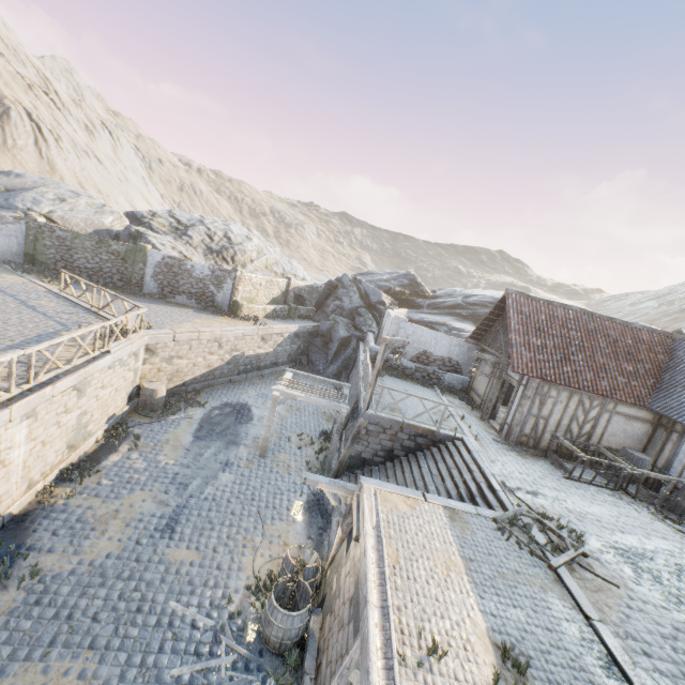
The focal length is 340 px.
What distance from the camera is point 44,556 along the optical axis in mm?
8156

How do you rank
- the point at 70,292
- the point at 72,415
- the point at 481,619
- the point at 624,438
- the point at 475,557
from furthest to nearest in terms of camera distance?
the point at 70,292 > the point at 624,438 > the point at 72,415 > the point at 475,557 > the point at 481,619

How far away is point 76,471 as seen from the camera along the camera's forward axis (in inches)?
430

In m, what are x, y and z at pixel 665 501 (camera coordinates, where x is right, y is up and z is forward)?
(11.24, -5.54, 11.93)

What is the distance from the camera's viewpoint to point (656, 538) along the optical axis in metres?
9.77

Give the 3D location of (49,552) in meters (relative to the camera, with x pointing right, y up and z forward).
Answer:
(-7.06, -5.07, 8.26)

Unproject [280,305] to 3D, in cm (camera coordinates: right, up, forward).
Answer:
(-494, 296, 2750)

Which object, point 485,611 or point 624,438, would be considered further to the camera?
point 624,438

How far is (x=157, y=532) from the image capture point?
957cm

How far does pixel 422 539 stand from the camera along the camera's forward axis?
23.9 feet

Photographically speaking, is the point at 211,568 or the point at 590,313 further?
the point at 590,313

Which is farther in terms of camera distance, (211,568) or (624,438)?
(624,438)

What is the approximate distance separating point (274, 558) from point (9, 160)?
5175cm

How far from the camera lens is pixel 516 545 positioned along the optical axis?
26.0ft

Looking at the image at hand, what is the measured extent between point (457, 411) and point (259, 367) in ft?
43.2

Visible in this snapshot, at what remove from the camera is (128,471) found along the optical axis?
11.5 meters

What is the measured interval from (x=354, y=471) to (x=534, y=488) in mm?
6376

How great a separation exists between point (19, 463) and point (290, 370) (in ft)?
31.8

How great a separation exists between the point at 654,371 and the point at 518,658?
14.0m

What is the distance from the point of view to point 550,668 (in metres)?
5.29

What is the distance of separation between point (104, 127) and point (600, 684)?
331ft

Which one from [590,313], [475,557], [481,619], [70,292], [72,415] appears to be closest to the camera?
[481,619]

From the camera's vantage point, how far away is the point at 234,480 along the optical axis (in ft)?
41.0
